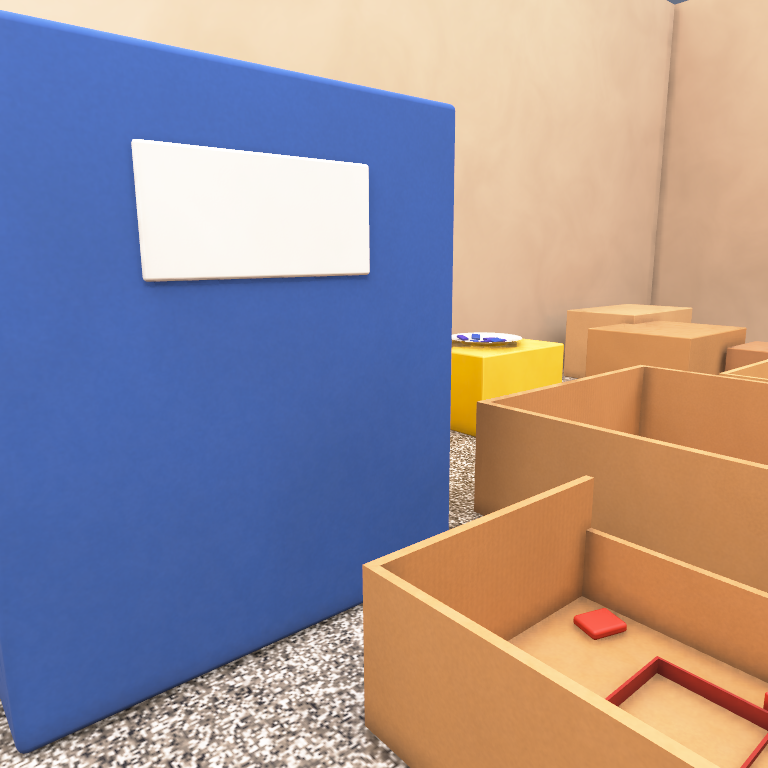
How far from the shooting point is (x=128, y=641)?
78.8 cm

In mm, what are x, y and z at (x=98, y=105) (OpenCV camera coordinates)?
(-311, -303, 673)

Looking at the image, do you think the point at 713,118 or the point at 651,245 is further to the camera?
the point at 651,245

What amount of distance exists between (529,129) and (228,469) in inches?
96.26

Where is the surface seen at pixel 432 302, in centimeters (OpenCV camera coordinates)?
(8.1, -13.7, 103.7)

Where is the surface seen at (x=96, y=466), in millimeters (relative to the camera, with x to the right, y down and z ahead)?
(-339, 97, 730)

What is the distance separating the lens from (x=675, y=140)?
3447 millimetres

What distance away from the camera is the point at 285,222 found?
2.735 feet

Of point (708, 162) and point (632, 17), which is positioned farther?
point (708, 162)

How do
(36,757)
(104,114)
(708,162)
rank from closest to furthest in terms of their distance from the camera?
(104,114)
(36,757)
(708,162)

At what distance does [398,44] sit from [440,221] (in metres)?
1.548

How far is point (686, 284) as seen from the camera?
3.507m

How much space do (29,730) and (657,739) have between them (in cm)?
68.9

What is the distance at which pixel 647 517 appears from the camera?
3.584 ft

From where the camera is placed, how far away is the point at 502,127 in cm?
264.6

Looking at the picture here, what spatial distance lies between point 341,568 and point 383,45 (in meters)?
1.919

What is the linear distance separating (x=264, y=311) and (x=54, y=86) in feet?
1.115

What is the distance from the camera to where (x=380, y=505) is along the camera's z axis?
1033 millimetres

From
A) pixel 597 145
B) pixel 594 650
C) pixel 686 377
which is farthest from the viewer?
pixel 597 145

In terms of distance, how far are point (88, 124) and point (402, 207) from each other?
1.500ft

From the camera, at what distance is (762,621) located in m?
0.827

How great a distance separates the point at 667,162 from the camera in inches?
137.68
